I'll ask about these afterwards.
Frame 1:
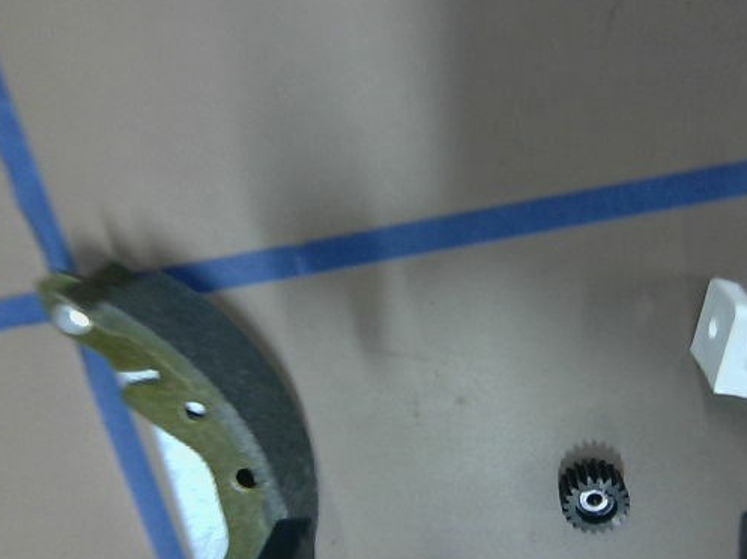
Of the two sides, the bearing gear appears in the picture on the right.
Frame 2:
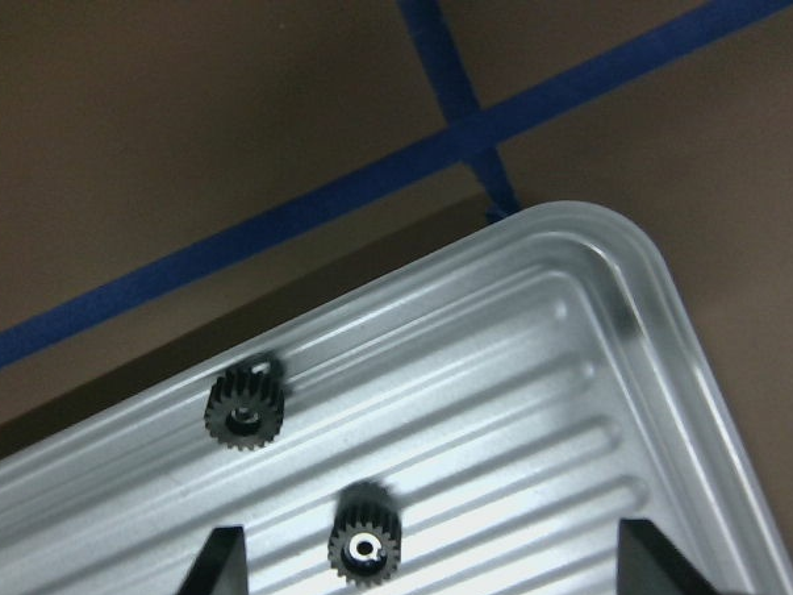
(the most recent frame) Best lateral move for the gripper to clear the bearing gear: right.
